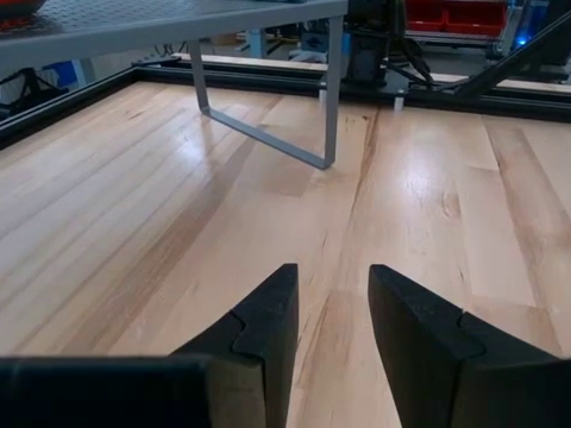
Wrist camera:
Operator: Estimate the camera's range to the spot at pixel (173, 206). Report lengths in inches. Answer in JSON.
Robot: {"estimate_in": 13.3}
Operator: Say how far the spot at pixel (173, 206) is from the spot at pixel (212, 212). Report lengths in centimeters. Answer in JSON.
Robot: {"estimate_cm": 3.7}
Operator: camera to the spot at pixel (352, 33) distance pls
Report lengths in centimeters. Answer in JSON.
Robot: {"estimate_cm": 51.1}
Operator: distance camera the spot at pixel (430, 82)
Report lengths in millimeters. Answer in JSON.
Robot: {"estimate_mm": 547}
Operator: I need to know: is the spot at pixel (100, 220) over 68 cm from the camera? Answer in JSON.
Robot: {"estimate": false}
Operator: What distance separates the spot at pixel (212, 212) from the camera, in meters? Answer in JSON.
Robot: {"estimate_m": 0.331}
